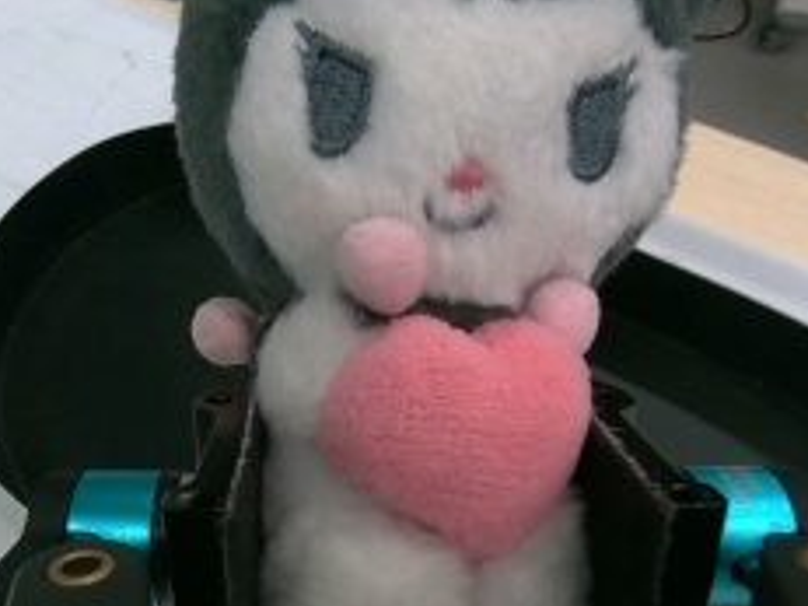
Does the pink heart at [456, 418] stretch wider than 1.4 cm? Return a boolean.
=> True
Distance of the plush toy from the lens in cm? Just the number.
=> 7.5
